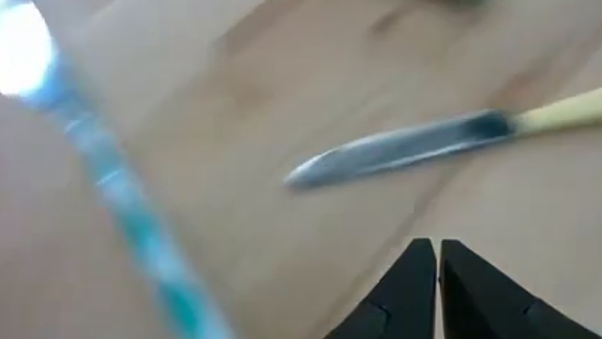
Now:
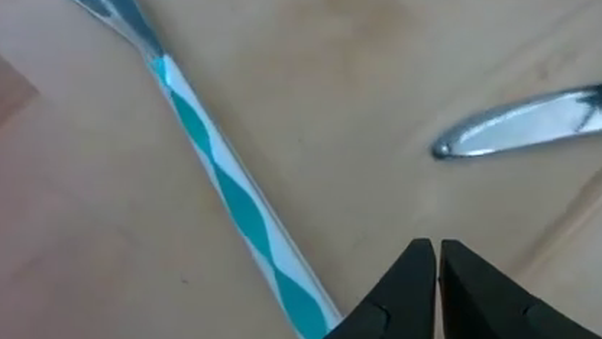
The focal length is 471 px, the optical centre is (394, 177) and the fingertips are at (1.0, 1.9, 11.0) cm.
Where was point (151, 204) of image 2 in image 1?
[64, 239]
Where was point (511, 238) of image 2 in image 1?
[357, 250]
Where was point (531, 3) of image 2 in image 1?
[360, 77]
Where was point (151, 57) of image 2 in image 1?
[71, 130]
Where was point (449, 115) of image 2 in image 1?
[303, 156]
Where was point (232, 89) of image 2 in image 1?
[139, 148]
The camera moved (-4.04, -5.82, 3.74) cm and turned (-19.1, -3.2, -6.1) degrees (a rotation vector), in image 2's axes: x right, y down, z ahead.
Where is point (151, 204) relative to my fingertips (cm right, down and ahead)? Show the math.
Match in image 1: (64, 239)
Lens distortion: small
Corrected for the turn = (64, 239) rotated by (19.1, 3.2, 6.1) degrees = (98, 47)
Parallax in y = 47 - 204 = -157 px
Pixels from centre = 47 - 177 = -130 px
Depth = (focal length · move down - pixels from centre · move ahead) / parallax = (471 · (-5.82) - (-130) · 3.74) / (-157) = (-2741.22 - (-486.2)) / (-157) = -2255.02 / (-157) = 14.4 cm
Right of the camera = (x - centre x) · depth / focal length = (151 - 394) · 14.4 / 471 = -7.4 cm
Down from the camera = (y - centre y) · depth / focal length = (204 - 177) · 14.4 / 471 = 0.8 cm
Offset = (right, down, depth) - fingertips = (-7.4, 0.8, 14.4) - (1.0, 1.9, 11.0) = (-8.4, -1.1, 3.4) cm
Between the fingers? no
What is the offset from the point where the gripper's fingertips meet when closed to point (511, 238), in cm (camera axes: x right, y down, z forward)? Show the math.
Match in image 1: (357, 250)
Lens distortion: small
Corrected for the turn = (357, 250) rotated by (19.1, 3.2, 6.1) degrees = (384, 89)
Parallax in y = 89 - 238 = -149 px
Pixels from centre = 89 - 177 = -88 px
Depth = (focal length · move down - pixels from centre · move ahead) / parallax = (471 · (-5.82) - (-88) · 3.74) / (-149) = (-2741.22 - (-329.12)) / (-149) = -2412.1 / (-149) = 16.2 cm
Right of the camera = (x - centre x) · depth / focal length = (511 - 394) · 16.2 / 471 = 4.0 cm
Down from the camera = (y - centre y) · depth / focal length = (238 - 177) · 16.2 / 471 = 2.1 cm
Offset = (right, down, depth) - fingertips = (4.0, 2.1, 16.2) - (1.0, 1.9, 11.0) = (3.0, 0.2, 5.2) cm
Between the fingers? no
